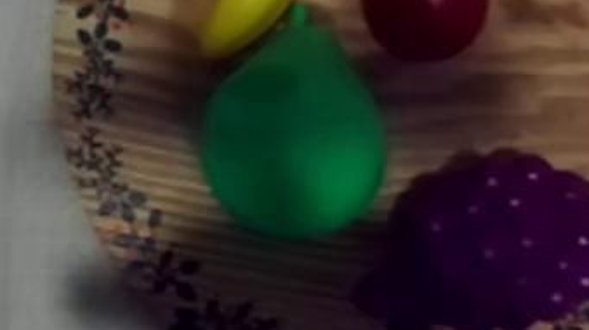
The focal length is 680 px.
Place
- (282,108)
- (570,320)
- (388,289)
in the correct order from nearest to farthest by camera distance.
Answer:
(282,108)
(388,289)
(570,320)

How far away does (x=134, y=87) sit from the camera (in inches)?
10.06

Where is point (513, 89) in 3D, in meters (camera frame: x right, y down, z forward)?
(0.092, -0.032, 0.275)

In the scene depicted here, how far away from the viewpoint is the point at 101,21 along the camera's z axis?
0.834 ft

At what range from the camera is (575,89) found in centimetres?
27.6

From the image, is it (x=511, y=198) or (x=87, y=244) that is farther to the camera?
(x=87, y=244)

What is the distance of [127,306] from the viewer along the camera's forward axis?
25.8cm

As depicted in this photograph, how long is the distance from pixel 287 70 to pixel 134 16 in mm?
76

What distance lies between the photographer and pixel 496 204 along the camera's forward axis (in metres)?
0.23

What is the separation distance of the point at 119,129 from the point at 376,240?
4.29 inches

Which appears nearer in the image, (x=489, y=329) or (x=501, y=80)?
(x=489, y=329)

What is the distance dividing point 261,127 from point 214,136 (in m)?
0.02

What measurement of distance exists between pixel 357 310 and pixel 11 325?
0.462 ft

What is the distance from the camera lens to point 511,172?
0.23 m

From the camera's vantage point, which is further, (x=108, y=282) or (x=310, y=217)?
(x=108, y=282)

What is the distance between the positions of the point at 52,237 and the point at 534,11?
0.22m

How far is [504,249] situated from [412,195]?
0.154 feet

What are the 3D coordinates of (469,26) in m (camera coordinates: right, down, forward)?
(0.064, -0.051, 0.239)

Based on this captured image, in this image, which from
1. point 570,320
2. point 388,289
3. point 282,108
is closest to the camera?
point 282,108

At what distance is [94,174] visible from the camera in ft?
0.82

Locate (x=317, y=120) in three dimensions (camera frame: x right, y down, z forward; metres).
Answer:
(0.007, -0.014, 0.213)

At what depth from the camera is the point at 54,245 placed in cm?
25.6

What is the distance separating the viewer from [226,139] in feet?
0.73
